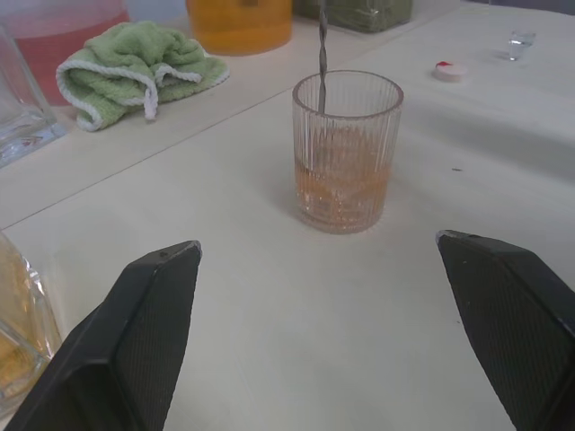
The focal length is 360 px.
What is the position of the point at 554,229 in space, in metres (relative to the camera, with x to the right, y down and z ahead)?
(0.187, 0.012, 0.246)

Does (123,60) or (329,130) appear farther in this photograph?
(123,60)

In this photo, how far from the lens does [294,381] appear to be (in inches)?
7.14

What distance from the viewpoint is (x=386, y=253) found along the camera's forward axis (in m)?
0.24

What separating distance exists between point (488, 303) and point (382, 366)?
0.402 ft

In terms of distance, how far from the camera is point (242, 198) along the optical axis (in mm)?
293

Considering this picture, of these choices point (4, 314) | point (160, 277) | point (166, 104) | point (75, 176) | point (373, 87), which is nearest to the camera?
point (160, 277)

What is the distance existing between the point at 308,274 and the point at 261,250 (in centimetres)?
3.8

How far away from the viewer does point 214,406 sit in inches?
6.85

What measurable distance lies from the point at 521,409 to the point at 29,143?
446mm

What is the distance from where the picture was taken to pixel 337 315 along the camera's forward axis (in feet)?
0.69

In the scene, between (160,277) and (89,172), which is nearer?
(160,277)

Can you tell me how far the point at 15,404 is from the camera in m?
0.18

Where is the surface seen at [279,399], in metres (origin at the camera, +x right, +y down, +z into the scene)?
(-0.004, 0.093, 0.175)

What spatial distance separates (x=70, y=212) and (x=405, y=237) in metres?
0.27

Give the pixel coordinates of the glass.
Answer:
(347, 152)

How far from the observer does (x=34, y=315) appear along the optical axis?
0.19m

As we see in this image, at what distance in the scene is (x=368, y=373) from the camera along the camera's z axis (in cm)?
18.2

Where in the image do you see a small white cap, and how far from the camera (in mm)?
(446, 71), 435 mm
